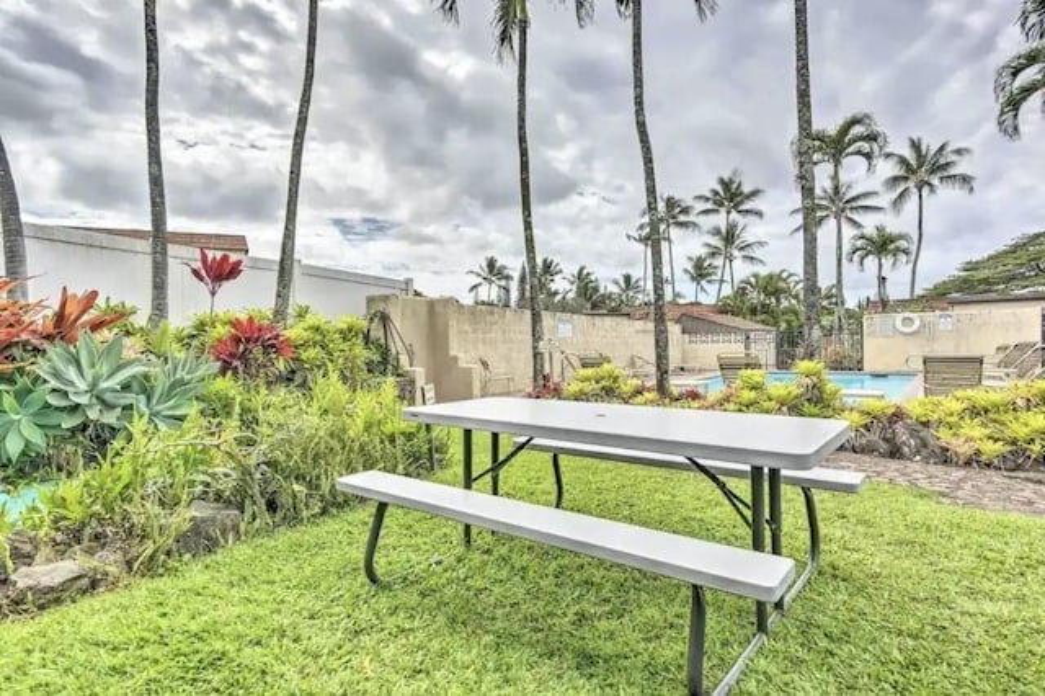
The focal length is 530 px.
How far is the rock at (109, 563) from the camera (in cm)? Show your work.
Opposite edges: (93, 559), (126, 559)
Real span ≈ 15.7 cm
Apparent span = 126 − 93 = 33 px
Distance from the camera = focal length × real span ÷ apparent span = 530 × 15.7 ÷ 33 = 252.2 cm
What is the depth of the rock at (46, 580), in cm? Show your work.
Opposite edges: (8, 592), (94, 577)
Real span ≈ 39.1 cm
Apparent span = √((94 − 8)² + (592 − 577)²) = 87 px
Distance from the camera = focal length × real span ÷ apparent span = 530 × 39.1 ÷ 87 = 238.2 cm
